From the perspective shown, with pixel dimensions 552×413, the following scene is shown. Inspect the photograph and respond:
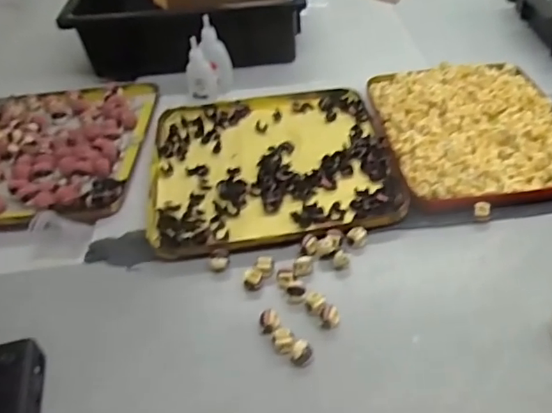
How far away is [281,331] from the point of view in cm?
39.6

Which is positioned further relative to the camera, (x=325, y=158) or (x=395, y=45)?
(x=395, y=45)

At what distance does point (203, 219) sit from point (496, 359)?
0.281 metres

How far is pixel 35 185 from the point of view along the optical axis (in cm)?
56.2

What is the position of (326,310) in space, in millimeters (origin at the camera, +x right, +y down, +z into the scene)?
(39, 79, 404)

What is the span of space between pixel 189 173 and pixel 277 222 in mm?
123

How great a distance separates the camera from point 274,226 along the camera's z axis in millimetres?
494

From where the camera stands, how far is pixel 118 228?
20.56 inches

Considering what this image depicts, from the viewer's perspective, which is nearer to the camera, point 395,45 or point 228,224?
point 228,224

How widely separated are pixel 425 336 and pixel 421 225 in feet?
0.406

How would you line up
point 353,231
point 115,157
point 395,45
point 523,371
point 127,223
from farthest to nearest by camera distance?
point 395,45 → point 115,157 → point 127,223 → point 353,231 → point 523,371

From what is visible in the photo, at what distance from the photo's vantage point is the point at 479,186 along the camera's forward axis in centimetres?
48.8

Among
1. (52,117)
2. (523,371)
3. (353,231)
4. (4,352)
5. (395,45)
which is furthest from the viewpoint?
(395,45)

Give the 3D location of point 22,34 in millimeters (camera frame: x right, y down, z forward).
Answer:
(-439, -301, 969)

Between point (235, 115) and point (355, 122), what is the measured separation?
0.140 meters

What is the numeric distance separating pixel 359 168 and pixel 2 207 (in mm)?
353

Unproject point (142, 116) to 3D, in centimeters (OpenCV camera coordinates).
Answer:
(-15.9, -10.8, 65.4)

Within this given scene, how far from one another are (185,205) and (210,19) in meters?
0.258

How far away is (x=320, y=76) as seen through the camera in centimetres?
78.6

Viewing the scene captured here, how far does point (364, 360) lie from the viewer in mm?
386

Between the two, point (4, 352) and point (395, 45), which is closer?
point (4, 352)

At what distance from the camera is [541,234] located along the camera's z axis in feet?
1.506

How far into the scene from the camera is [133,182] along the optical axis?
549 mm
